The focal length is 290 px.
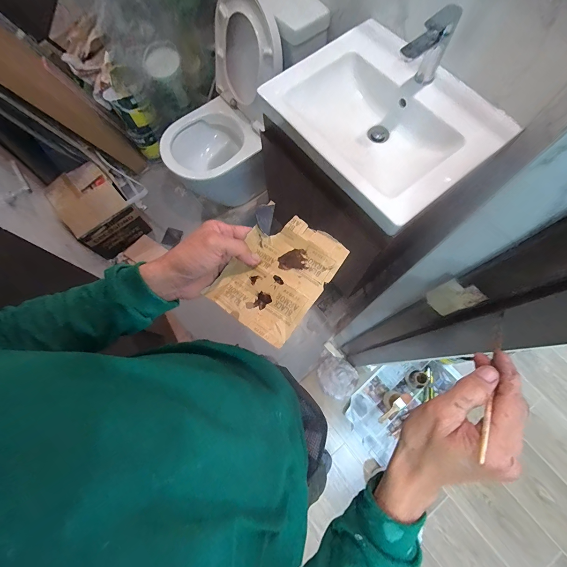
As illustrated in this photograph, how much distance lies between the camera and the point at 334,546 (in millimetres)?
292

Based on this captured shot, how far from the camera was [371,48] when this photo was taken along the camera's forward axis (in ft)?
2.719

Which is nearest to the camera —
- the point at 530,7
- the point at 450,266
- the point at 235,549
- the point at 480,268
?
the point at 235,549

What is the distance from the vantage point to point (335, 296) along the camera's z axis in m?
1.487

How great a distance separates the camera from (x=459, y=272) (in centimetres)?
40.5

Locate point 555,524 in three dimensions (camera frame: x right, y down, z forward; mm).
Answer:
(1035, 915, 1117)

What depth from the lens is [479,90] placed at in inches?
29.15

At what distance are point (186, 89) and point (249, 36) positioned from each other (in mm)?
492

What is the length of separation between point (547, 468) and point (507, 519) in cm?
30.6

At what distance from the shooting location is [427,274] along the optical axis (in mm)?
470

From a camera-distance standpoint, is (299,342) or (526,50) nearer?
(526,50)

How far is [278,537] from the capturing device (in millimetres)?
370

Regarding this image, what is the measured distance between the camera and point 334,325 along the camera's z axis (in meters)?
1.445

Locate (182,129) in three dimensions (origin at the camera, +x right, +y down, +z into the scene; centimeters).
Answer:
(-45.8, -70.2, 134.0)

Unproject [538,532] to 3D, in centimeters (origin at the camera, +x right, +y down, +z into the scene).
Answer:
(96.9, 94.6, 111.8)

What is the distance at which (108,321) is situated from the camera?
0.335 metres

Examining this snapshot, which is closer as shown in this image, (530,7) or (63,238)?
(530,7)

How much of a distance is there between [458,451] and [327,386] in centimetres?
112.7

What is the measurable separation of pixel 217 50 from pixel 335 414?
163.5 cm

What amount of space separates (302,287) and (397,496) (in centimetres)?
21.4

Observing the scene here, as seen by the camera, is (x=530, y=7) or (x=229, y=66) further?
(x=229, y=66)

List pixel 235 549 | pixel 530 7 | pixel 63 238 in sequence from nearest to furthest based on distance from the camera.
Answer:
pixel 235 549, pixel 530 7, pixel 63 238

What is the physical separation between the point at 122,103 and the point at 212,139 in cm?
47.0
